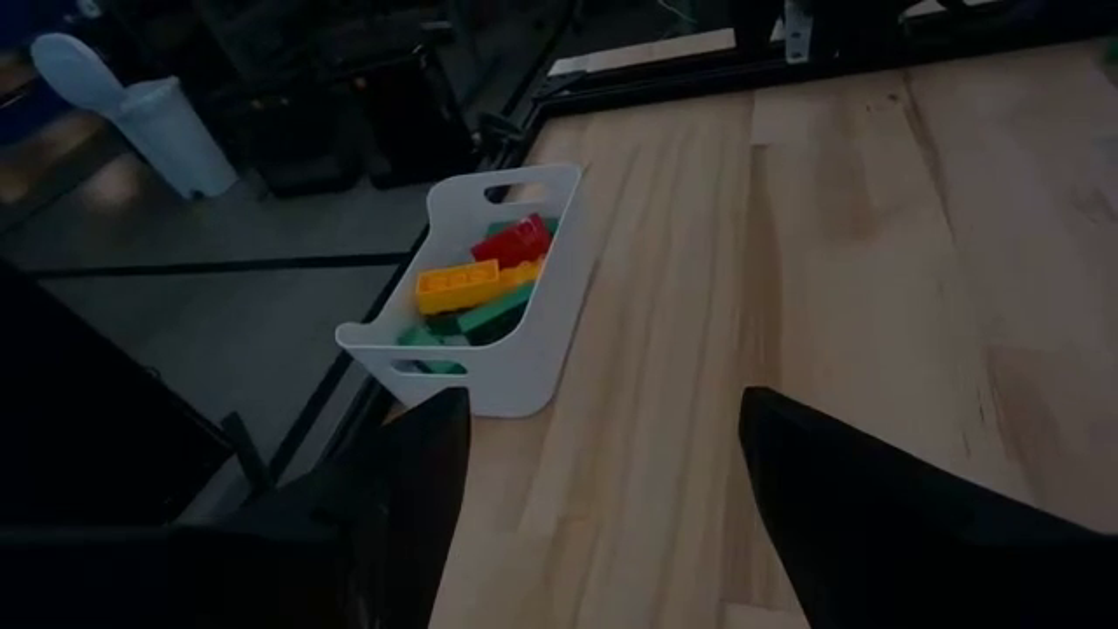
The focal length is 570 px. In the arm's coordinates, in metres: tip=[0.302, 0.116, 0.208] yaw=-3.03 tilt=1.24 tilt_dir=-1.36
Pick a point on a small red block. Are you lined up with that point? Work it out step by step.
Small red block: pixel (517, 243)
Spot straight below the gripper: below the image
Error right in the image ~ -0.091 m
Error up in the image ~ 0.324 m
Image right, in the arm's axes = (cos(yaw), sin(yaw)) = (cos(-3.03), sin(-3.03)) = (-0.994, -0.111)
Image up, in the arm's axes = (-sin(yaw), cos(yaw)) = (0.111, -0.994)
Move = error right * image right + error up * image up = -0.091 * (-0.994, -0.111) + 0.324 * (0.111, -0.994) = (0.126, -0.312) m
Target = tip + move = (0.302, 0.116) + (0.126, -0.312) = (0.428, -0.196) m
Distance to move = sqrt(0.126**2 + (-0.312)**2) = 0.336 m
Lined up (within 0.02 m)? 0.336 >= 0.02, so no
